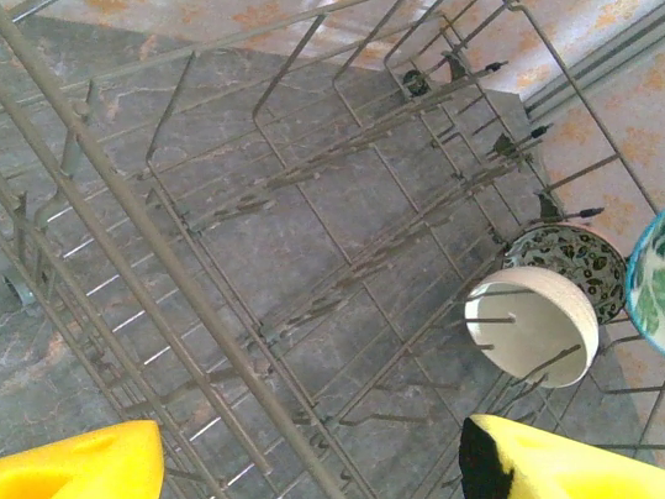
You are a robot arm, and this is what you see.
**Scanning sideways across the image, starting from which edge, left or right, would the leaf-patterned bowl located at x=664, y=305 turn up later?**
left

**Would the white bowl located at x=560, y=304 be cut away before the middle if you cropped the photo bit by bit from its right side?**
yes

